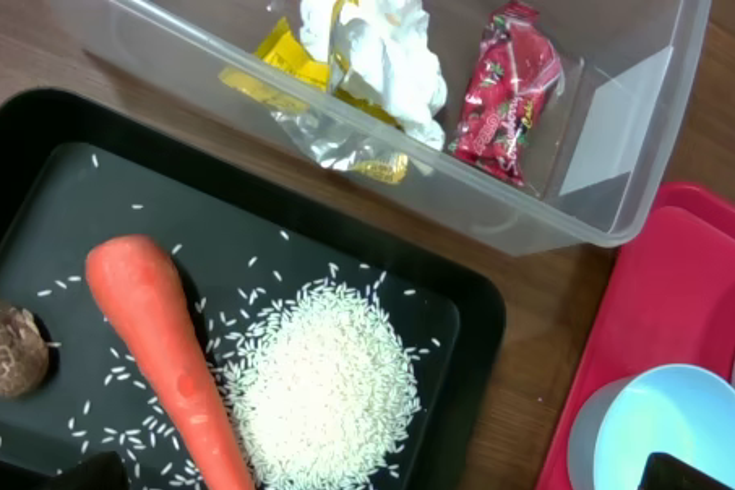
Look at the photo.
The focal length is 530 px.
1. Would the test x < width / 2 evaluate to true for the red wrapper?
No.
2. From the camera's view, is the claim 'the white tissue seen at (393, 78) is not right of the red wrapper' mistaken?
No.
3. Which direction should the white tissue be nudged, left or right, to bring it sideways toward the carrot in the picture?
Left.
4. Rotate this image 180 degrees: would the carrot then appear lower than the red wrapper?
No.
